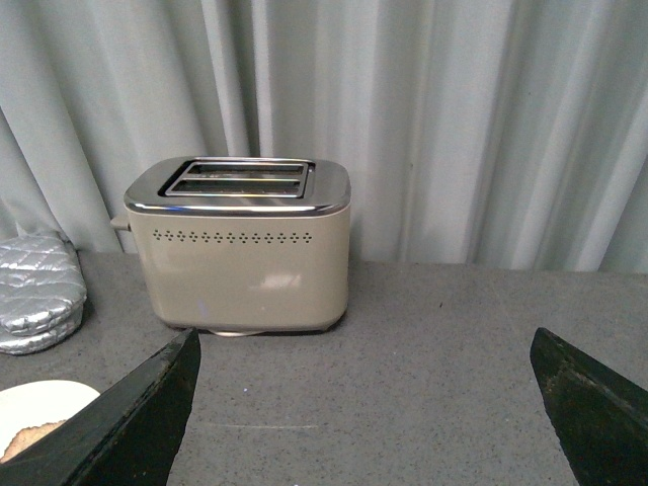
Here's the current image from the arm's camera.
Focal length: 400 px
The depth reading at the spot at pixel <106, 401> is 0.071m.
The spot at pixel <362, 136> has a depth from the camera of 0.577m.
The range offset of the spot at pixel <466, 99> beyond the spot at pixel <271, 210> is 0.124m.
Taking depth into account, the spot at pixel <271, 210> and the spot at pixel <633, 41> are 0.502m apart.
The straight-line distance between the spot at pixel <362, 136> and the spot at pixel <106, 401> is 0.547m.
